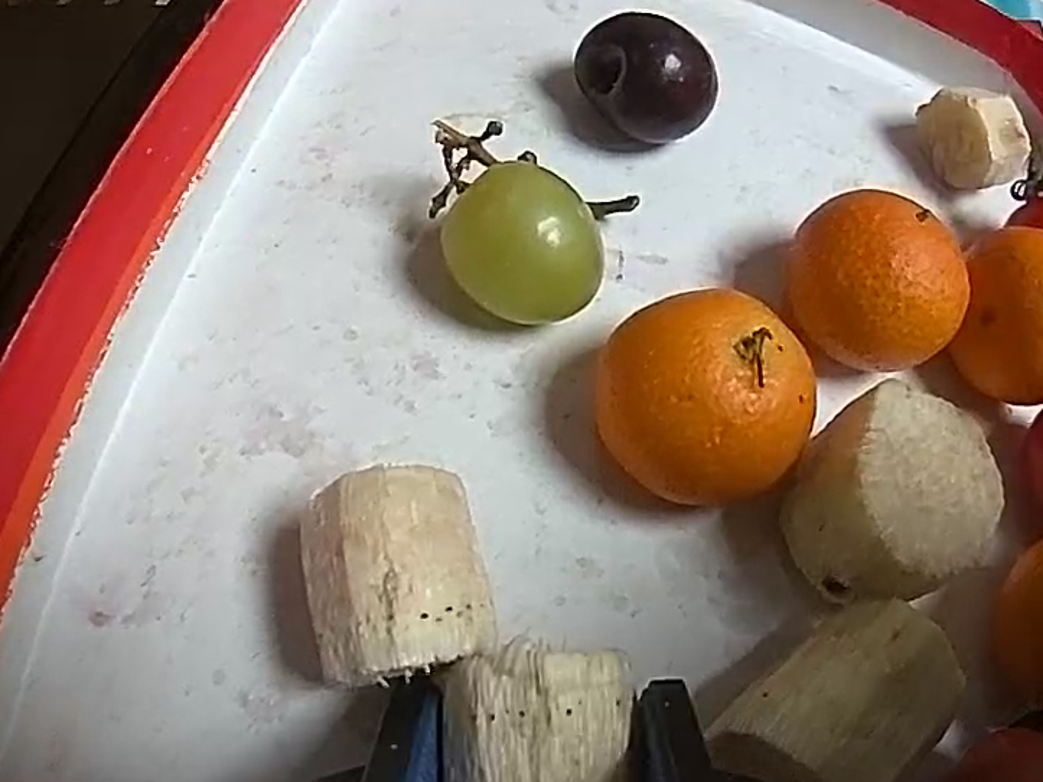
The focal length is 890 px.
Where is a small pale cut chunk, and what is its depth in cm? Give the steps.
Location: (535, 756)
Edges: (445, 737), (631, 737)
Size in pixels = 631 − 445 = 186 px
True size ≈ 2.3 cm
Distance = focal length × true size / size in pixels = 890 × 2.3 / 186 = 11.0 cm
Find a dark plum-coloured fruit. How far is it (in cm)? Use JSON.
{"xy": [642, 74], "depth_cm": 15.5}
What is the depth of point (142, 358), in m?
0.137
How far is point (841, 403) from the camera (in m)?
0.160
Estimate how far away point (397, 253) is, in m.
0.154
